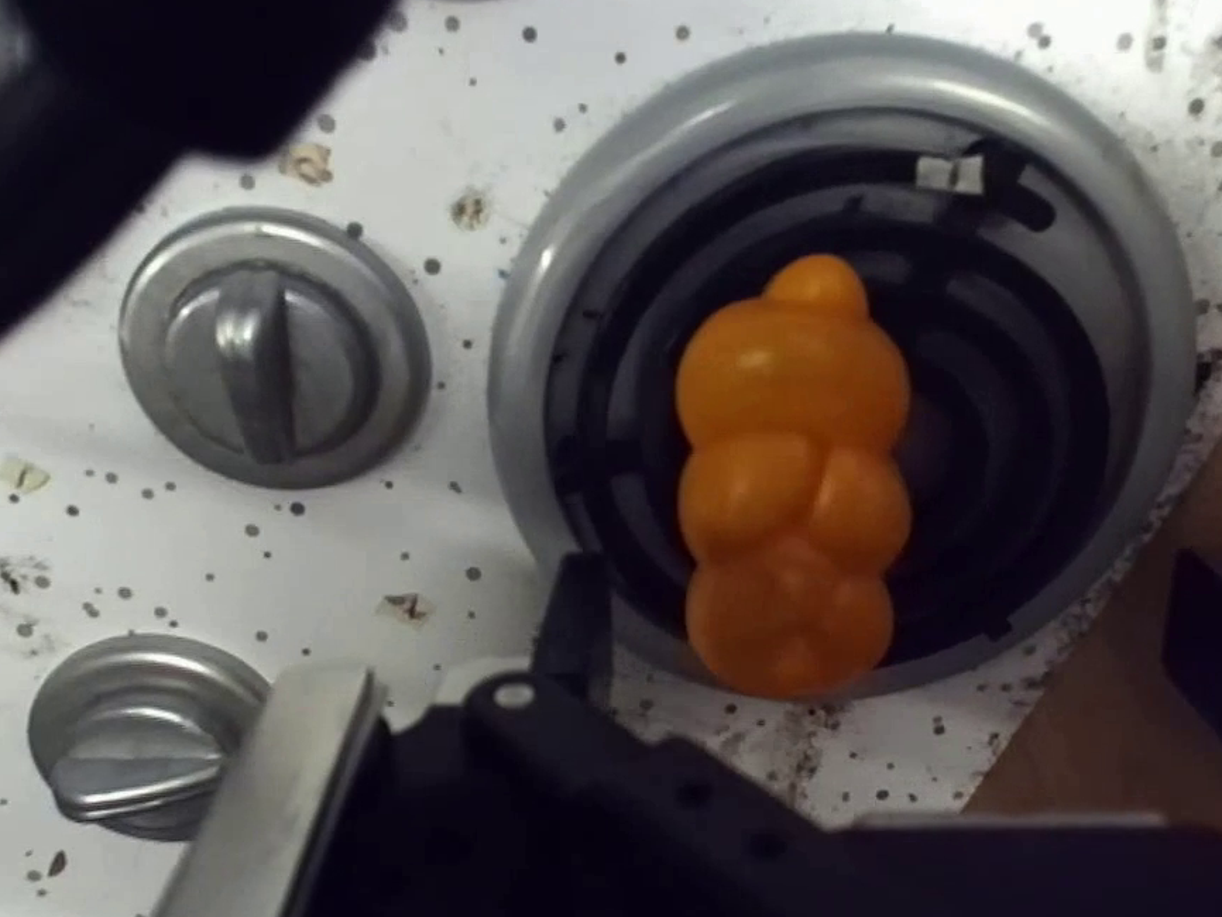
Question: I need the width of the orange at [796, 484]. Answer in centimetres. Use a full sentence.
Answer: The orange at [796, 484] measures 3.7 centimetres across.

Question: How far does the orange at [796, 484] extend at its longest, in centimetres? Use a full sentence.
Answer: In real life, the orange at [796, 484] is about 7.5 centimetres long.

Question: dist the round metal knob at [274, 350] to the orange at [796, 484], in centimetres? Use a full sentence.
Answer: distance from the round metal knob at [274, 350] to the orange at [796, 484] is roughly 9.4 centimetres

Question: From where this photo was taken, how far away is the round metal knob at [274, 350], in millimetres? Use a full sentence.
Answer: The round metal knob at [274, 350] has a depth from the camera of 182 millimetres.

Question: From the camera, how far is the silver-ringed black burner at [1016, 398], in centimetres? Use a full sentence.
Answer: The silver-ringed black burner at [1016, 398] is at a depth of 19.3 centimetres.

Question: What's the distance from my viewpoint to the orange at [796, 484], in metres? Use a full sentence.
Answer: The z-distance from the camera to the orange at [796, 484] is 0.167 metres.

